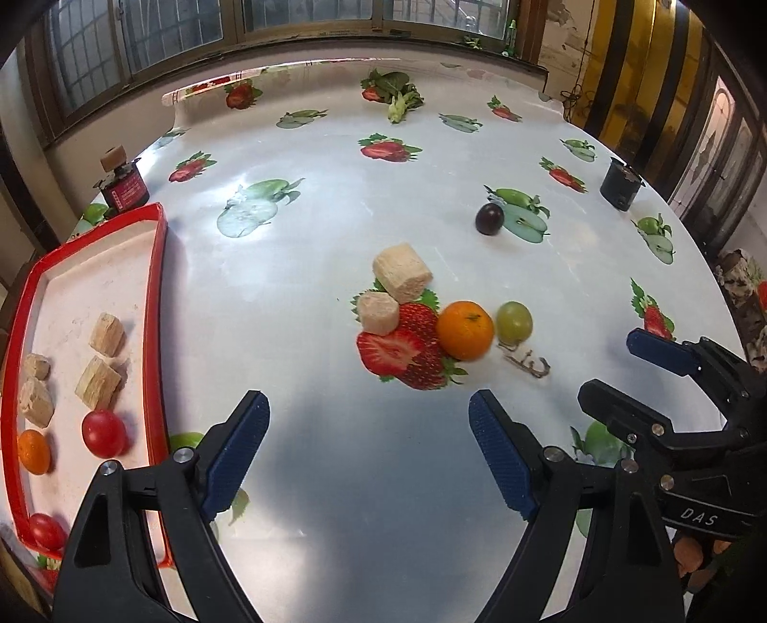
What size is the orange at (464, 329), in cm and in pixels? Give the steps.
True span: about 3.2 cm
Edges: (444, 350), (484, 311)
Apparent span = sqrt((484 - 444)^2 + (350 - 311)^2) = 56 px
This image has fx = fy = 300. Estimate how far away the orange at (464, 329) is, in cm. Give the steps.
Distance = focal length * true span / apparent span = 300 * 3.2 / 56 = 17.1 cm
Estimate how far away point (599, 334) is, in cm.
18.5
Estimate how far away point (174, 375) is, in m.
0.161
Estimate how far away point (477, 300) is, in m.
0.199
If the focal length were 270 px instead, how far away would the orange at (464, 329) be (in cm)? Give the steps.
Distance = focal length * true span / apparent span = 270 * 3.2 / 56 = 15.4 cm
